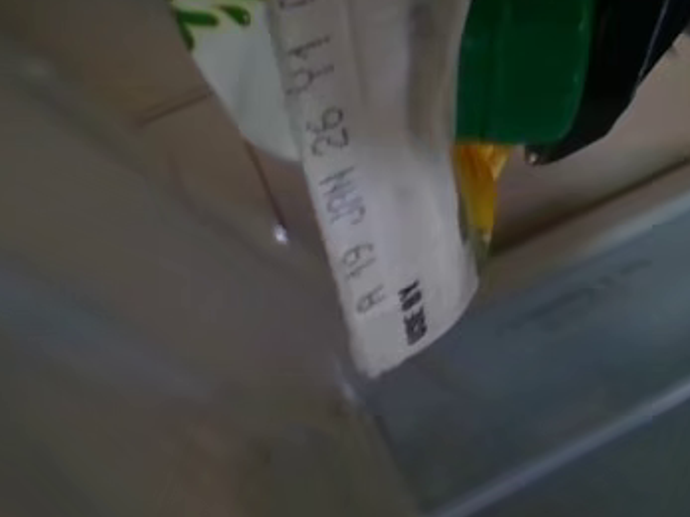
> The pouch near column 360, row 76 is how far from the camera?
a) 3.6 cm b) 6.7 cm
b) 6.7 cm
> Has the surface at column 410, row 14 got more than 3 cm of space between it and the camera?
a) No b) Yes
b) Yes
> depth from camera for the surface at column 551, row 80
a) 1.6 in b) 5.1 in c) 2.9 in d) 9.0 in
c) 2.9 in
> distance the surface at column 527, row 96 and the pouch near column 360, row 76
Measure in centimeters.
1.8 cm.
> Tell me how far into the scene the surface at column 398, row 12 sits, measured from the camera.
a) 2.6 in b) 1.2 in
a) 2.6 in
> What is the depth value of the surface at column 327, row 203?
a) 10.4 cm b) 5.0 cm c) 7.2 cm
c) 7.2 cm
